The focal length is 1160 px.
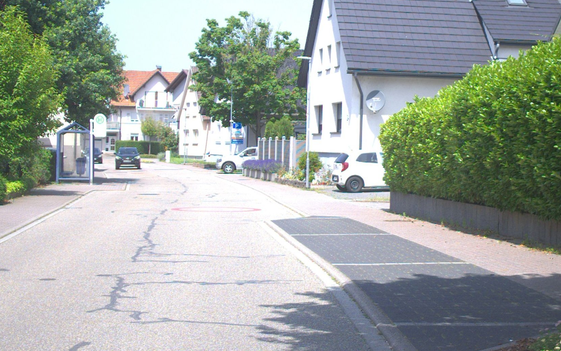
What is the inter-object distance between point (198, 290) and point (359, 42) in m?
31.9

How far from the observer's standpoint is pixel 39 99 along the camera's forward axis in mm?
36430

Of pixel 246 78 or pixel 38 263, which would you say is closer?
pixel 38 263

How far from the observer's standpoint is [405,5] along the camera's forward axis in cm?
4601

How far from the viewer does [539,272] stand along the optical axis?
14.8 meters

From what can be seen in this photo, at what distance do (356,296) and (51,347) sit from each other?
14.1ft

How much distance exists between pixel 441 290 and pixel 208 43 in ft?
224

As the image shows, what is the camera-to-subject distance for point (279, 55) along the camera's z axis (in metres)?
76.1

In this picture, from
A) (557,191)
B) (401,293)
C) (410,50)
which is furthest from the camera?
(410,50)

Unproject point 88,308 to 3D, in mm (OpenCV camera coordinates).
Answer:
(-1914, 1307, 11588)

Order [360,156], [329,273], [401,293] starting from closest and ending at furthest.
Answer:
[401,293] < [329,273] < [360,156]

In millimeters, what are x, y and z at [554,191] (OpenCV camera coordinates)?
(4126, 236, 17481)

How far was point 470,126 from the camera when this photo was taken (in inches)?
833

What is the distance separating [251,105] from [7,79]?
44006 mm

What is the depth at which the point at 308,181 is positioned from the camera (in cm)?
4599

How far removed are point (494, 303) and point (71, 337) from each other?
4.29 m

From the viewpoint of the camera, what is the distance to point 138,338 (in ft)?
31.6

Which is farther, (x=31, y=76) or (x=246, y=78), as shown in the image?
(x=246, y=78)

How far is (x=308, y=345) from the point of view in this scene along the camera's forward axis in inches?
368

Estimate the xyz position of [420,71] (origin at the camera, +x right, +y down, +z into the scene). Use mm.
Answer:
(5229, -3862, 43300)

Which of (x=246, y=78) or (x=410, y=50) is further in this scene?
(x=246, y=78)

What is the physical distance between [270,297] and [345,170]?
1157 inches

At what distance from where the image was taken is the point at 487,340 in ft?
30.8
